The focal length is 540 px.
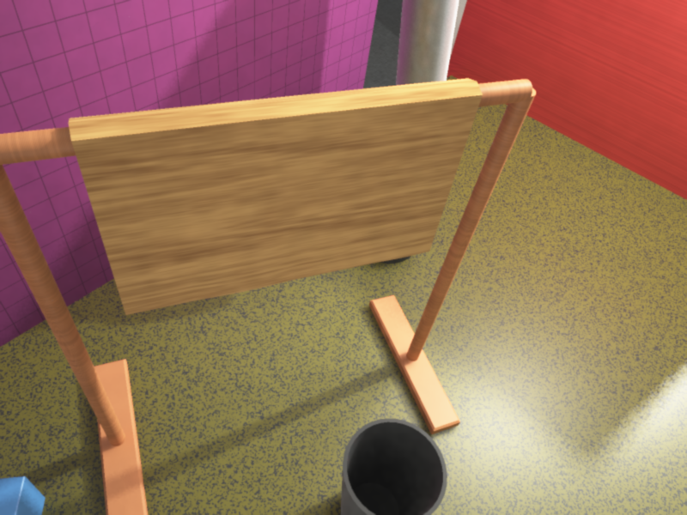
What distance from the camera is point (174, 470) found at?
18.52 inches

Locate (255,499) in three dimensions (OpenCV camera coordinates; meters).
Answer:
(-0.076, 0.209, 0.463)

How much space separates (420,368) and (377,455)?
0.426 ft

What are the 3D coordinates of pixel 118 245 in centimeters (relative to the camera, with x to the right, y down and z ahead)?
(-12.1, -0.6, 29.0)

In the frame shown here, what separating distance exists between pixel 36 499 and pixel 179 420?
12.4cm

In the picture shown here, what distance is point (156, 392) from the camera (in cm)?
51.5

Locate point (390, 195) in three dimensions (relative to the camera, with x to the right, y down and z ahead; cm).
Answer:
(3.0, -3.9, 33.9)

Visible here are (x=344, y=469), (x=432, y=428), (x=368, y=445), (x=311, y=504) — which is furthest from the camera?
(x=432, y=428)

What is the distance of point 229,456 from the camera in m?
0.48

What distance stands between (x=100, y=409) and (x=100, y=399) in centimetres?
1.5

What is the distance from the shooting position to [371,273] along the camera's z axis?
0.65m

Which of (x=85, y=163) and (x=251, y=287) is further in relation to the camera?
(x=251, y=287)

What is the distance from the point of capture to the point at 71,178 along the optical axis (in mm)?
722

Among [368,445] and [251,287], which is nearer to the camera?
[251,287]

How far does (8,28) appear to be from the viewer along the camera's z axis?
21.92 inches

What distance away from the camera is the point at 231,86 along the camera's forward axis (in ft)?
2.80

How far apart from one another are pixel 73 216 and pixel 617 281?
742mm

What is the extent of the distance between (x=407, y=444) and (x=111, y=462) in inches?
9.92

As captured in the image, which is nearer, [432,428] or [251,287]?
[251,287]

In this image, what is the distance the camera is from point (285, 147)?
282 mm

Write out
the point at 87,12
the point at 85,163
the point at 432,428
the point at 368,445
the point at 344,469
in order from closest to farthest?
the point at 85,163 < the point at 344,469 < the point at 368,445 < the point at 432,428 < the point at 87,12

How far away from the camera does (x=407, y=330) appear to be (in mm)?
584

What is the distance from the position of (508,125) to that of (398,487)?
31.2 cm
